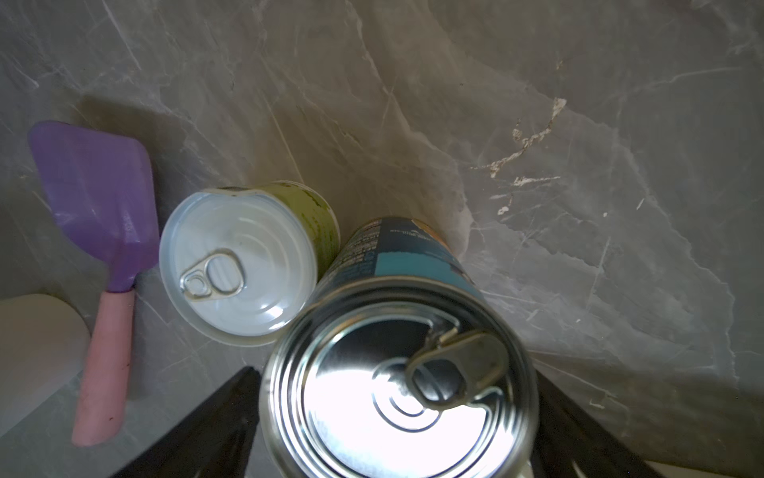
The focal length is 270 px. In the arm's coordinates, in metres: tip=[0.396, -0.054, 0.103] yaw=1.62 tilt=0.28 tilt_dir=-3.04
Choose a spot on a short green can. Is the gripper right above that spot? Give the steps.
Short green can: at (237, 265)
Where the gripper would land: (384, 382)
Error right in the image ≈ -0.072 m
Error up in the image ≈ 0.029 m
Image right, in the arm's axes = (cos(yaw), sin(yaw)) = (cos(1.62), sin(1.62)) = (-0.049, 0.999)
Image up, in the arm's axes = (-sin(yaw), cos(yaw)) = (-0.999, -0.049)
Move = error right × image right + error up × image up = -0.072 × (-0.049, 0.999) + 0.029 × (-0.999, -0.049) = (-0.025, -0.073) m
Goal = tip + move = (0.396, -0.054) + (-0.025, -0.073) = (0.371, -0.127) m
Distance to move = √((-0.025)² + (-0.073)²) = 0.077 m
Lined up (within 0.02 m)? 0.077 ≥ 0.02, so no
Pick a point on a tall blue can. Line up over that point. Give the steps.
Tall blue can: at (396, 372)
Where the gripper would land: (384, 382)
Error right in the image ≈ 0.005 m
Error up in the image ≈ 0.011 m
Image right, in the arm's axes = (cos(yaw), sin(yaw)) = (cos(1.62), sin(1.62)) = (-0.049, 0.999)
Image up, in the arm's axes = (-sin(yaw), cos(yaw)) = (-0.999, -0.049)
Move = error right × image right + error up × image up = 0.005 × (-0.049, 0.999) + 0.011 × (-0.999, -0.049) = (-0.011, 0.004) m
Goal = tip + move = (0.396, -0.054) + (-0.011, 0.004) = (0.385, -0.050) m
Distance to move = √((-0.011)² + 0.004²) = 0.012 m
Lined up before moving (within 0.02 m)? 0.012 < 0.02, so yes
